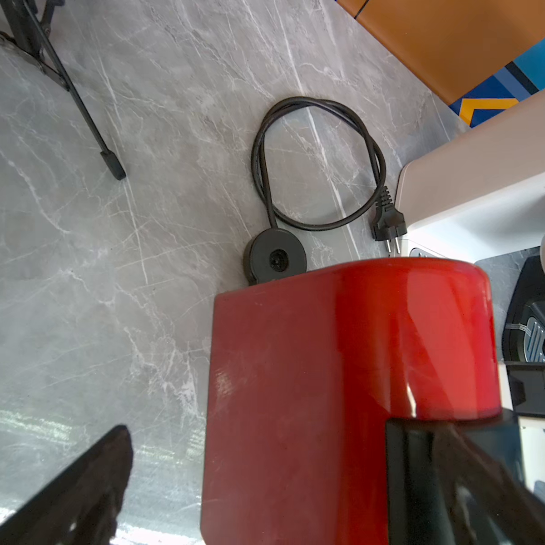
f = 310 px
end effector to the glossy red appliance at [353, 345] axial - 3.6 centimetres
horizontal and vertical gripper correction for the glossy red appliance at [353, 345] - right: 2.8 centimetres / up: 0.4 centimetres
